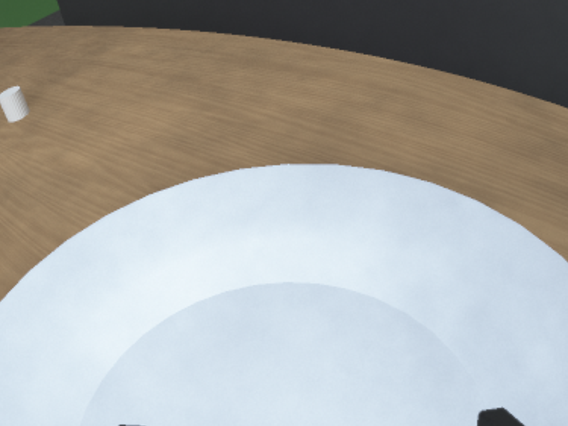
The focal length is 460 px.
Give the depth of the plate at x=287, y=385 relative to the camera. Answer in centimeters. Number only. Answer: 14.5
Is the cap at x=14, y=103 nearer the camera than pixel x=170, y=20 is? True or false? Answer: True.
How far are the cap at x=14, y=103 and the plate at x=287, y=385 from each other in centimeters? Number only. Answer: 33.6
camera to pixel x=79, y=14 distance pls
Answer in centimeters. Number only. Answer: 91.7
